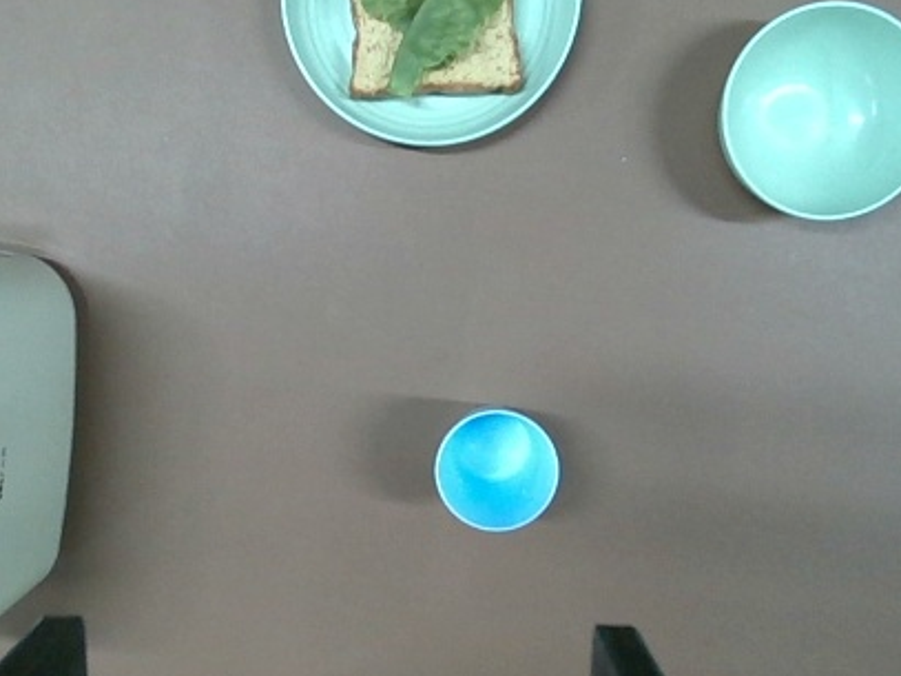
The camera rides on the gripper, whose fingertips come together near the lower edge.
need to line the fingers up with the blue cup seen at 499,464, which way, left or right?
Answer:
right
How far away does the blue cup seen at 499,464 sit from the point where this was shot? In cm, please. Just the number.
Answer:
60.3
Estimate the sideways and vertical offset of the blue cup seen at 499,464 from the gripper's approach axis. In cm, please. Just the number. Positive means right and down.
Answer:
8.3, 5.9
